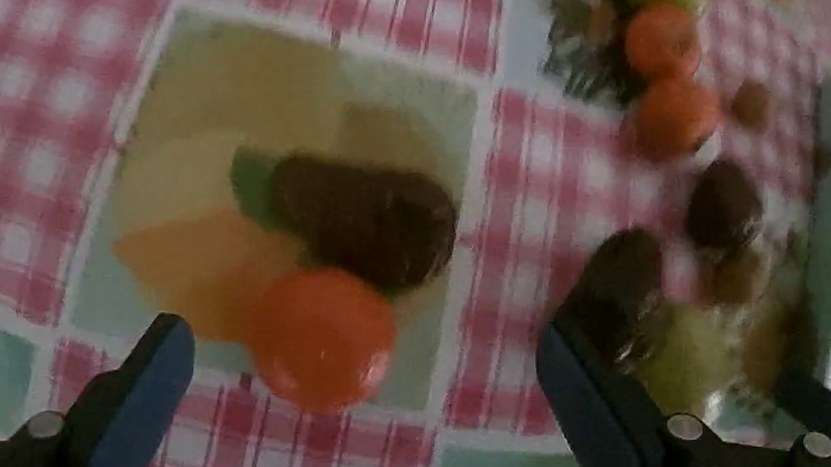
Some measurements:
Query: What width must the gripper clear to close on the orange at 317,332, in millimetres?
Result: 38
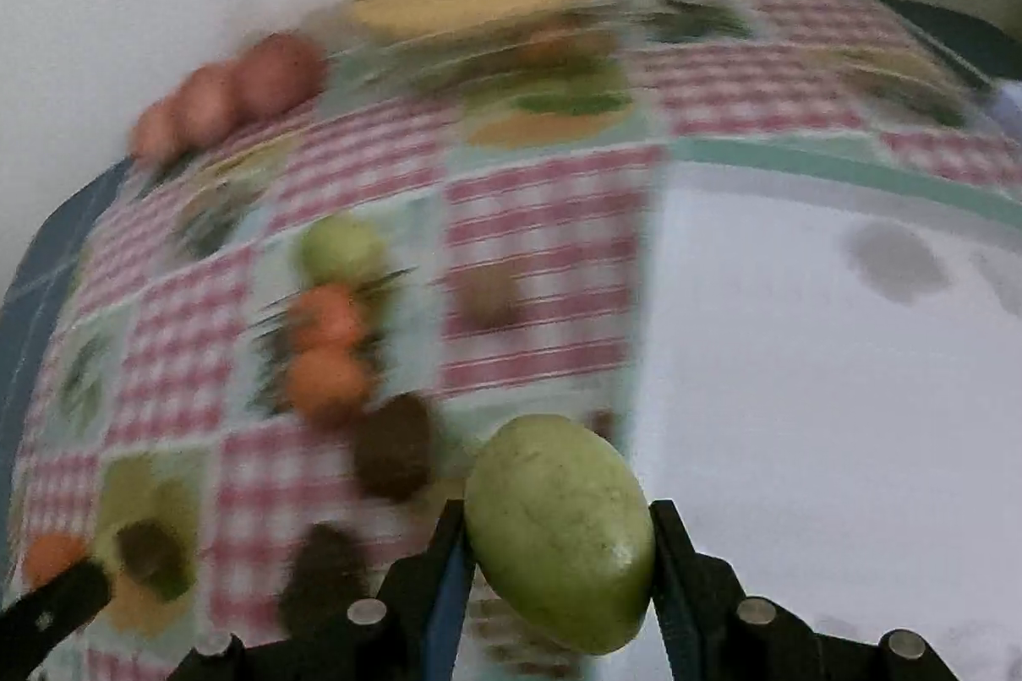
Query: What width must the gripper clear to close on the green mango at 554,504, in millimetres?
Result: 47
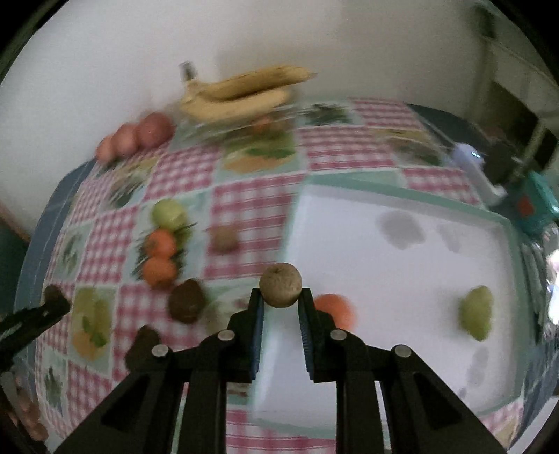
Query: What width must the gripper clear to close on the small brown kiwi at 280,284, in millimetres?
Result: 23
